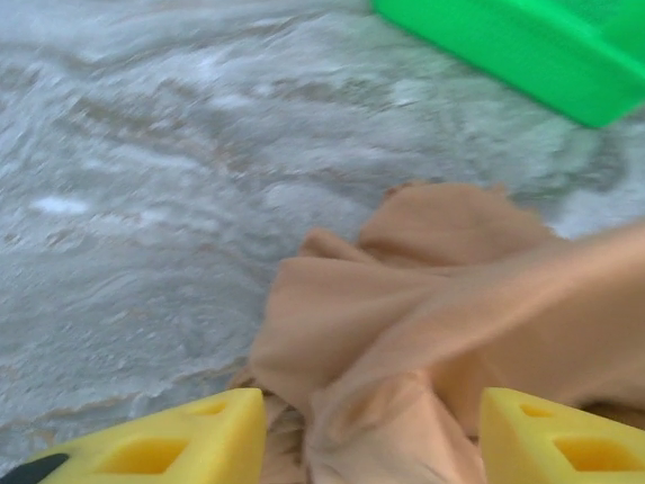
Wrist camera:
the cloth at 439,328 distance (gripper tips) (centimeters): 5.6
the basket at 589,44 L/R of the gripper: right
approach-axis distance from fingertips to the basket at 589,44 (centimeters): 36.6
